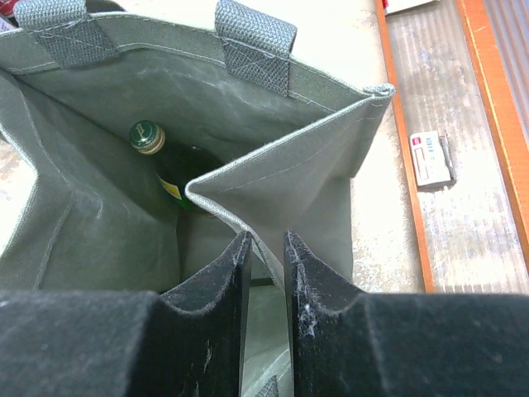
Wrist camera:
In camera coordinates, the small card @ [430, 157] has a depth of 0.40 meters.
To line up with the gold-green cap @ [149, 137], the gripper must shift left.
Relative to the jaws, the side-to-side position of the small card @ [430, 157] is 0.20 meters right.
